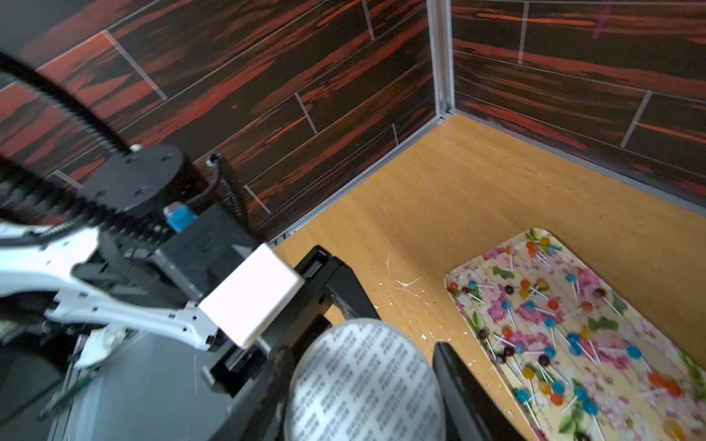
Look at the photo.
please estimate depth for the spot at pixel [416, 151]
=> 722 millimetres
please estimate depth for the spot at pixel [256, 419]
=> 60 millimetres
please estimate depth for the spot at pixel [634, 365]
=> 330 millimetres
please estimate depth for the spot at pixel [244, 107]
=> 548 millimetres
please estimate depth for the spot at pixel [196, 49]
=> 458 millimetres
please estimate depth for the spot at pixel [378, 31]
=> 611 millimetres
